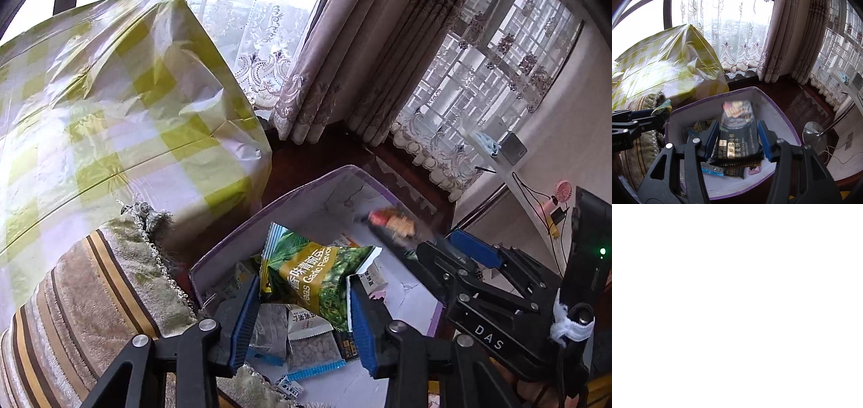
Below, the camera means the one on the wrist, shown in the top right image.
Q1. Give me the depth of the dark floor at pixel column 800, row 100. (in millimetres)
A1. 1305 millimetres or so.

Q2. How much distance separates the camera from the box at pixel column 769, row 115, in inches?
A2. I'd estimate 12.4 inches.

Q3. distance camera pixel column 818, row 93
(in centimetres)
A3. The depth is 120.5 centimetres.

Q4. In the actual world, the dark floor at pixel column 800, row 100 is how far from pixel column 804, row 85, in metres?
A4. About 0.340 metres, straight-line.

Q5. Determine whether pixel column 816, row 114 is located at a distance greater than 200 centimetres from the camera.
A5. No

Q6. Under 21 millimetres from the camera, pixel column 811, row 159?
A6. No

